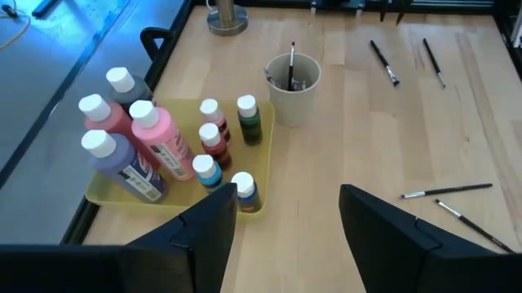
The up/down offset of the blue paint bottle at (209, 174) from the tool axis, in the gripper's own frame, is 0.091 m down.
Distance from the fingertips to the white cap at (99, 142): 0.264 m.
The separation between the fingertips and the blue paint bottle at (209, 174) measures 0.244 m.
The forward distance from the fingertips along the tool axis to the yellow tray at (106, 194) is 0.241 m.
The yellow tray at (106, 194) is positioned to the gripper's left.
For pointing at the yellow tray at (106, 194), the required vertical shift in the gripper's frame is down.
